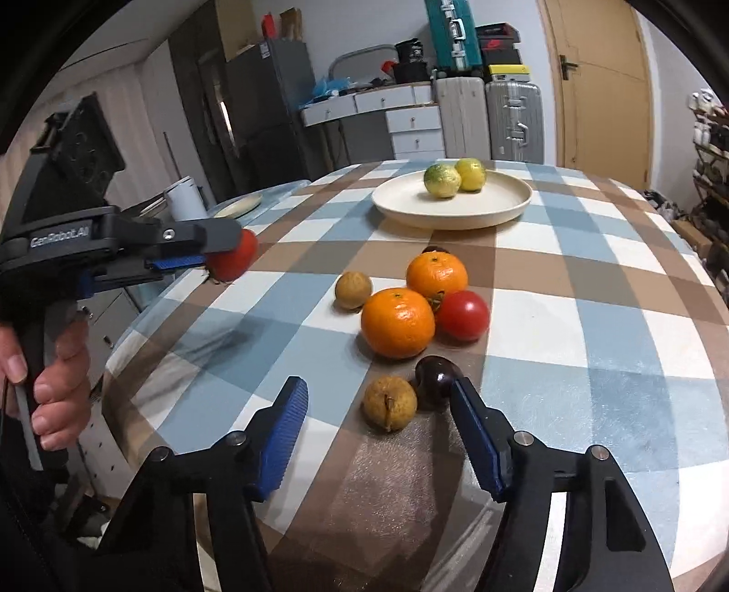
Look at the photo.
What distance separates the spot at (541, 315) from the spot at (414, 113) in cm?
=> 179.6
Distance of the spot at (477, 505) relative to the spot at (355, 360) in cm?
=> 10.8
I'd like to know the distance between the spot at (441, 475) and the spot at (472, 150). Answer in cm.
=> 184.8
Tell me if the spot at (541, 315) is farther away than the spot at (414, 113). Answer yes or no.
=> No
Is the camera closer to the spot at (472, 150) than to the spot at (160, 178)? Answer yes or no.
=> Yes
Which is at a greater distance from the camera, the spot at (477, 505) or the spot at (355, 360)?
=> spot at (355, 360)
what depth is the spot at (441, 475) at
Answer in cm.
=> 10.8
